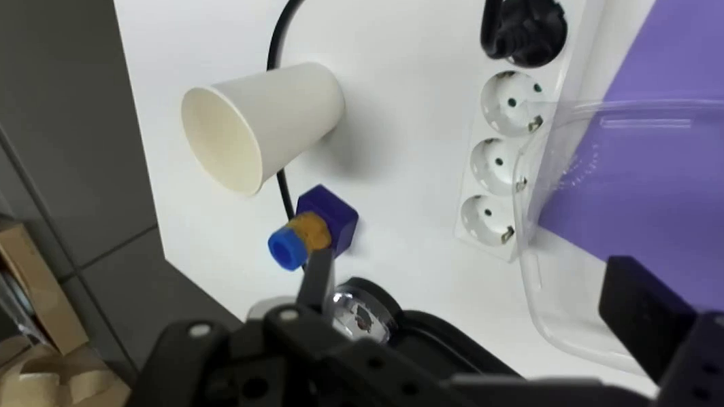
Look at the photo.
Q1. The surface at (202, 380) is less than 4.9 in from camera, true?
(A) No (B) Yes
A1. B

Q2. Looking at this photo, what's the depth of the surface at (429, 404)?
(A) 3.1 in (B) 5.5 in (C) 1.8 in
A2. A

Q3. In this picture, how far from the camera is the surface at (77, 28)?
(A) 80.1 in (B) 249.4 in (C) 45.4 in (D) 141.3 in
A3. C

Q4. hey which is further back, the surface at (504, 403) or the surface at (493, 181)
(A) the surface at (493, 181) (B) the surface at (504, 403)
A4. A

